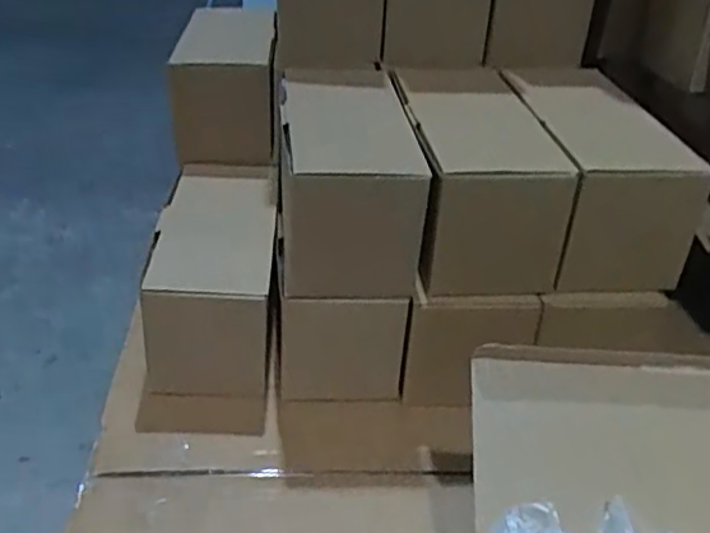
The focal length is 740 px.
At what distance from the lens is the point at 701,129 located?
67.3 centimetres

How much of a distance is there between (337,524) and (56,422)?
1258 millimetres

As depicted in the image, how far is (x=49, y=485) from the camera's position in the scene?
1416mm

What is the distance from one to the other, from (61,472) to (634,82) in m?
1.258

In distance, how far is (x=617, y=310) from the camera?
542 mm

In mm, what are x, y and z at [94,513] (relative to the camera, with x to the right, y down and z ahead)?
(-165, 156, 460)

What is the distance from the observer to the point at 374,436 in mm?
581

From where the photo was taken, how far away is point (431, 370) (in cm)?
55.4

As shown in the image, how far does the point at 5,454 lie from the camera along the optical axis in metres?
1.485

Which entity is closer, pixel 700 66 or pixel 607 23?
pixel 700 66

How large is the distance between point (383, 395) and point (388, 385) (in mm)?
10

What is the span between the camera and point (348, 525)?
472 mm

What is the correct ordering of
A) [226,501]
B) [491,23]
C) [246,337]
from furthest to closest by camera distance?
[491,23]
[246,337]
[226,501]

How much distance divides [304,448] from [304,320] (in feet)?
0.400

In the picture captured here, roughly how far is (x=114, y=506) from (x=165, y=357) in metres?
0.116

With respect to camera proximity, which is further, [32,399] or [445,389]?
[32,399]

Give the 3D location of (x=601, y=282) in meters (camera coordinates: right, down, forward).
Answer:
(0.176, 0.011, 0.541)

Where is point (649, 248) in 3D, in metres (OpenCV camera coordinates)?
(0.204, -0.013, 0.524)

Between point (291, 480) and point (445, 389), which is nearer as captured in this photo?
point (291, 480)

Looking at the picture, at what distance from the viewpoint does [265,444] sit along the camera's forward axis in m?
0.523

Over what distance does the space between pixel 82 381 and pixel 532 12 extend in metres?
1.311

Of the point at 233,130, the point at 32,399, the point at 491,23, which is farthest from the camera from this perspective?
the point at 32,399

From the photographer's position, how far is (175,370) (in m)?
0.550
